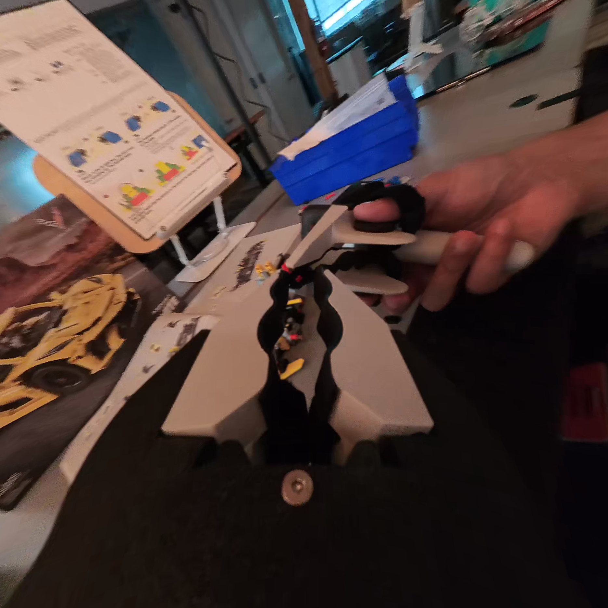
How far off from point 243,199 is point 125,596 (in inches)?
161.83

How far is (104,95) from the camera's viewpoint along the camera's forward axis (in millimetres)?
514

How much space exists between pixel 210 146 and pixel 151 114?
0.124 m

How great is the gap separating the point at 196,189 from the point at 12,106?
1.003 feet

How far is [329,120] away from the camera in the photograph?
0.501 m

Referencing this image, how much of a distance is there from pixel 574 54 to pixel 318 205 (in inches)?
23.65

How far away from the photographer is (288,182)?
586 mm

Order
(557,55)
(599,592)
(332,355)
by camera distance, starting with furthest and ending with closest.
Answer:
(557,55) → (599,592) → (332,355)

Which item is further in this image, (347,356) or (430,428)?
(347,356)

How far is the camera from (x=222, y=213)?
26.61 inches

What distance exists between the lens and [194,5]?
371.9cm

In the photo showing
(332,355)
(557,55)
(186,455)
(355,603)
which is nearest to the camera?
(355,603)

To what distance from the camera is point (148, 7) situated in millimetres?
3347

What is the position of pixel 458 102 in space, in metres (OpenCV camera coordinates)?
(0.338, -0.441, 0.579)

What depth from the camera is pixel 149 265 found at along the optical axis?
8.264ft

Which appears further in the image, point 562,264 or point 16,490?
point 16,490

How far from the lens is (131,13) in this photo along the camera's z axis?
3.246 m

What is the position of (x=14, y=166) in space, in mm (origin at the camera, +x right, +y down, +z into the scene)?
(-3372, -1600, 3019)

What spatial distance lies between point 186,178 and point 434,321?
0.570 m

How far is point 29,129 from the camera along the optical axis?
0.450m

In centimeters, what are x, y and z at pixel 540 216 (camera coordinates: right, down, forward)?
(15.1, -5.6, 16.9)

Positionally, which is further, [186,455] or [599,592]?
[599,592]

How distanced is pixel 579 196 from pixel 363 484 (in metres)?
0.231
